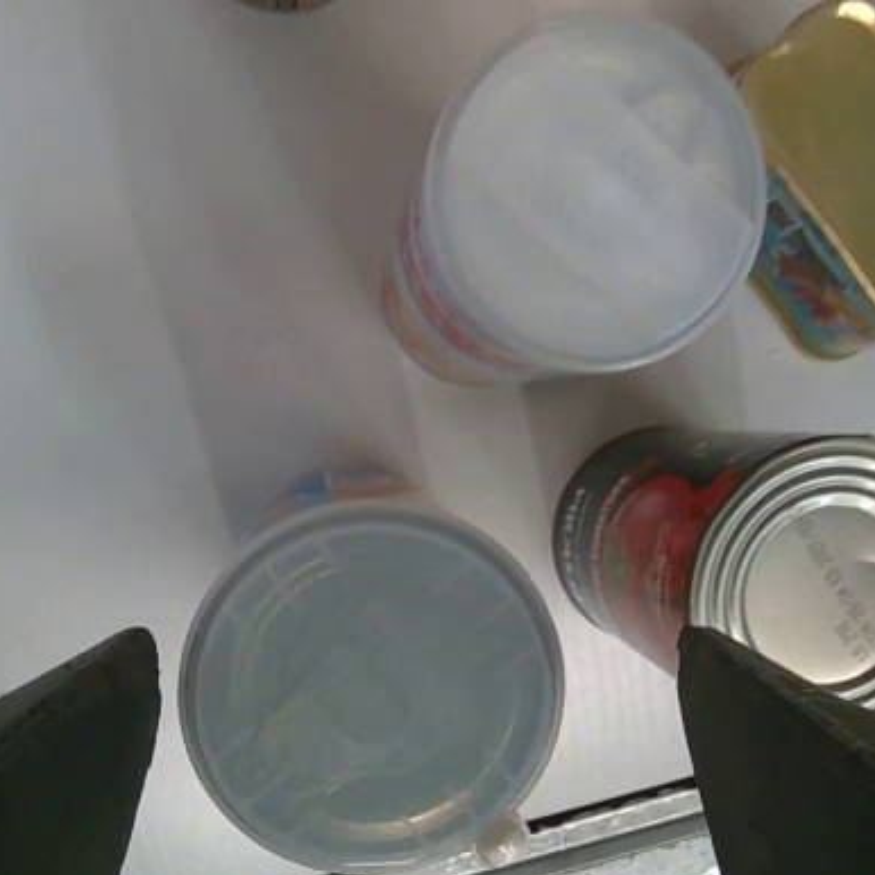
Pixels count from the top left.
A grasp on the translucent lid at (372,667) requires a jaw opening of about 0.065 m.
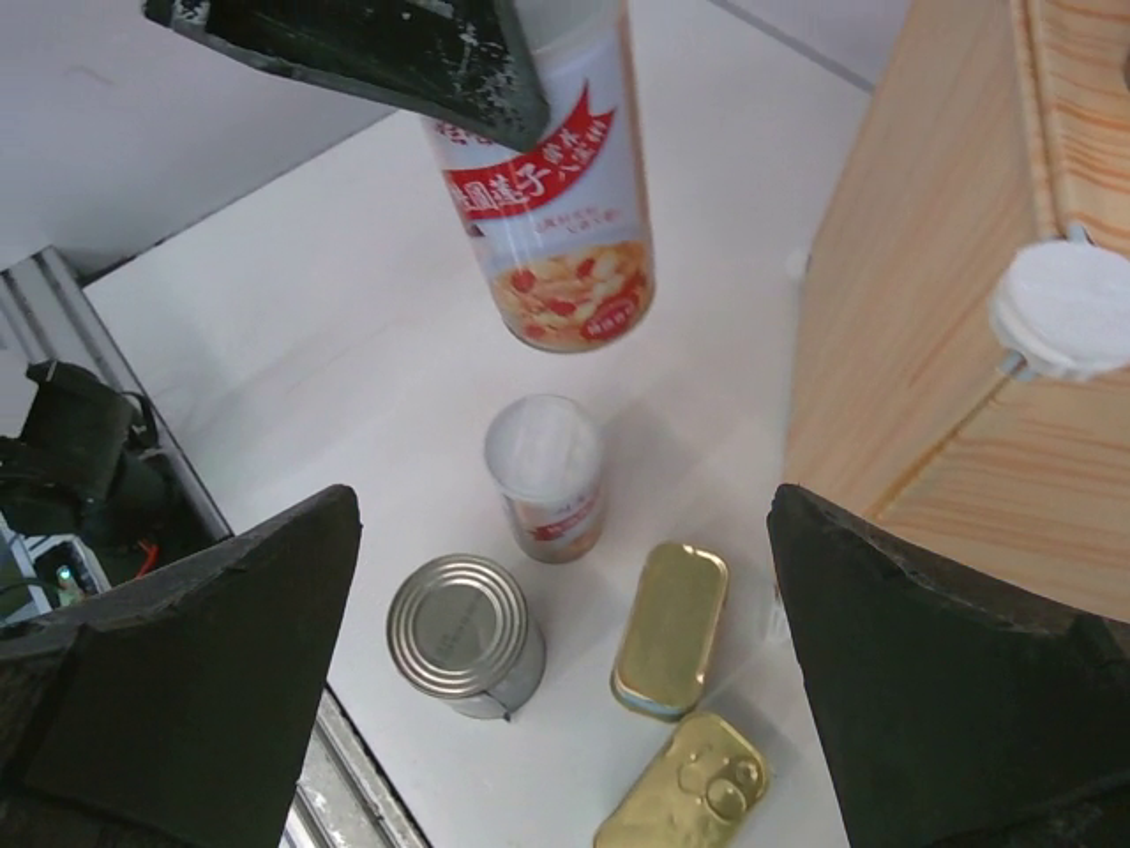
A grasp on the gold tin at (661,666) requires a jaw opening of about 0.050 m.
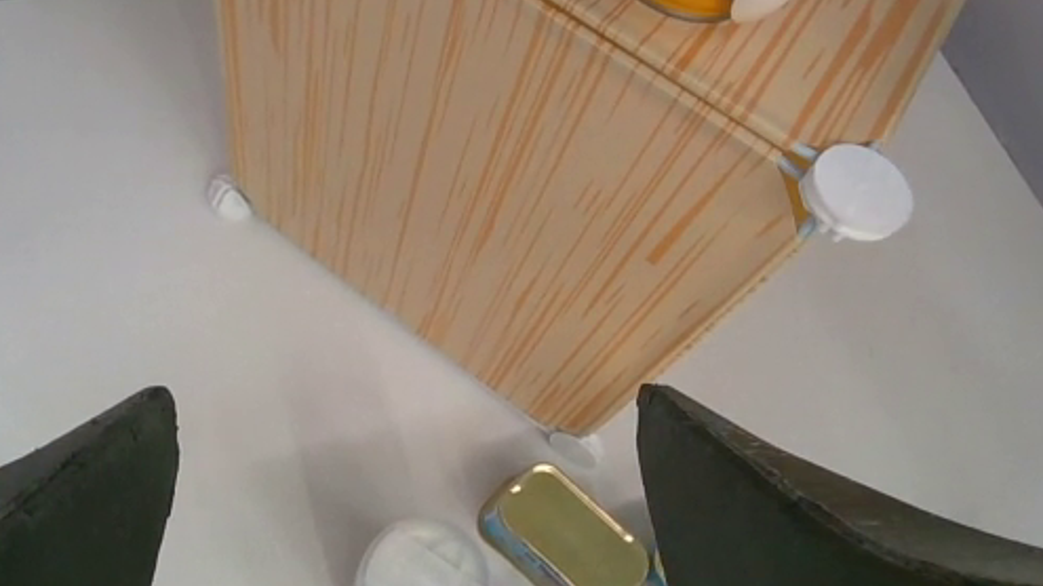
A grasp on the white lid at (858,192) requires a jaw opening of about 0.035 m.
